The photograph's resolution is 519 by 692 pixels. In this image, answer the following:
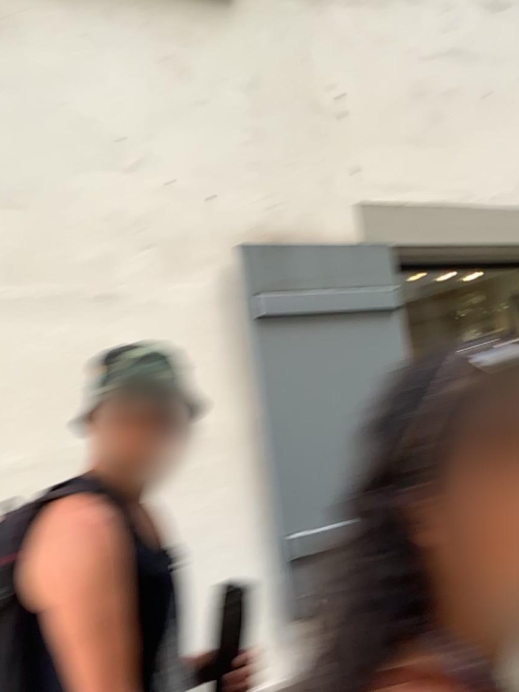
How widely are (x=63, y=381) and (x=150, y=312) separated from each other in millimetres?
363

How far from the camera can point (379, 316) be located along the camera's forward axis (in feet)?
11.5

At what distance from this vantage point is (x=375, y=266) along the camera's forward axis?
3498 millimetres

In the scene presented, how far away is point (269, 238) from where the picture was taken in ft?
10.9

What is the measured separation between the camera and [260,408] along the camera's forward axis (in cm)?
314

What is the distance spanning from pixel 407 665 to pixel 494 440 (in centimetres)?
19

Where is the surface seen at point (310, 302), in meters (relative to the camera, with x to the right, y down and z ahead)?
(0.17, -0.14, 3.28)

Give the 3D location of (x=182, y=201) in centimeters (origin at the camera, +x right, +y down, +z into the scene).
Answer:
(-25, -46, 314)

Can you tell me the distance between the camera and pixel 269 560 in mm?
3082

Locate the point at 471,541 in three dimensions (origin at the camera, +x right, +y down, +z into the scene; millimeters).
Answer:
(174, 161, 812)

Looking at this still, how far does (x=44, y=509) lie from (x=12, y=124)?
1525 millimetres

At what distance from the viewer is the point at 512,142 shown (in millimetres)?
4173

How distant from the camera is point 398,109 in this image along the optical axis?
379 centimetres

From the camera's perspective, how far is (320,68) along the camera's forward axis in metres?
3.58

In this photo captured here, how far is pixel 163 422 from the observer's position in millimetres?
1803

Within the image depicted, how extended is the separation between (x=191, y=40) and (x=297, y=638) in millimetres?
2734
